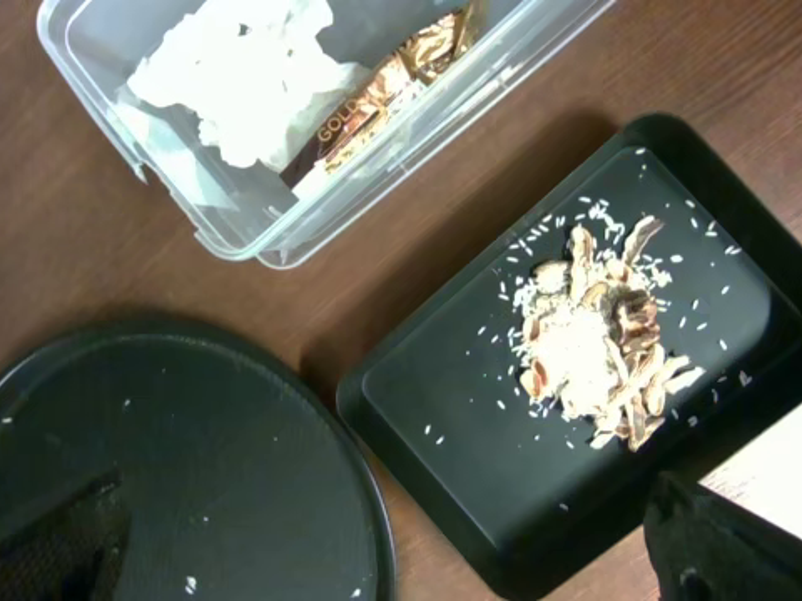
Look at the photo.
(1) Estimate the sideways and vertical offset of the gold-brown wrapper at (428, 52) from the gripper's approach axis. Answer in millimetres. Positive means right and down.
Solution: (+25, -71)
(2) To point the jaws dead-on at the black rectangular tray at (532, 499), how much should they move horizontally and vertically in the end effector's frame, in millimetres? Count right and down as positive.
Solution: (+99, +207)
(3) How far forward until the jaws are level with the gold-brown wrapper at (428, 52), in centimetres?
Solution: 29.9
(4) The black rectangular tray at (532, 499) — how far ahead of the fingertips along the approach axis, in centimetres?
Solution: 20.7
